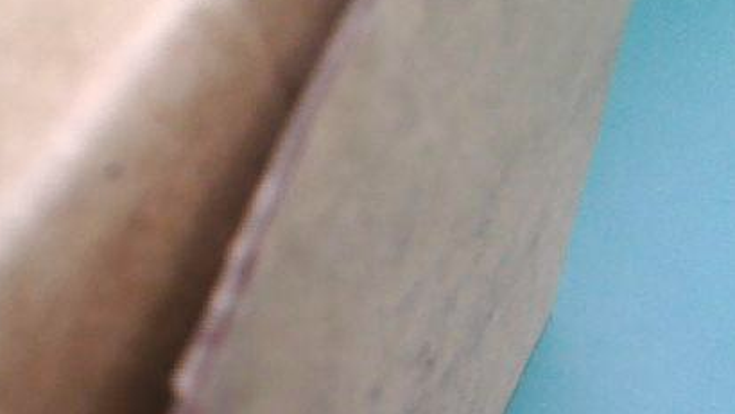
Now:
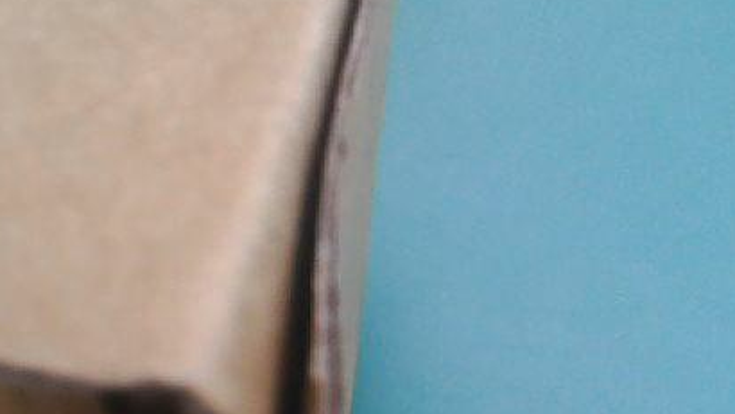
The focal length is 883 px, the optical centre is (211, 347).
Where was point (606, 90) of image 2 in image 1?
out of view
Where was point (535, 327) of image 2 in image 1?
out of view
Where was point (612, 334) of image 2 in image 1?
out of view
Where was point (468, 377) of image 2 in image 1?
out of view
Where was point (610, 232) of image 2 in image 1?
out of view
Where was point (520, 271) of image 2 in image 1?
out of view
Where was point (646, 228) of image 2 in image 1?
out of view
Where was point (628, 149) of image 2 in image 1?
out of view
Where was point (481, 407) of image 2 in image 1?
out of view
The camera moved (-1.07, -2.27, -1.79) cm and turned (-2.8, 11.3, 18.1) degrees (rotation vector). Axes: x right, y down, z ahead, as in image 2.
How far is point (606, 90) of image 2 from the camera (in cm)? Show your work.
In image 1: out of view, so can't triangulate
Depth ≈ 24.9 cm
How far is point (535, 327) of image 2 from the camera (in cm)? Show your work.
In image 1: out of view, so can't triangulate
Depth ≈ 24.4 cm
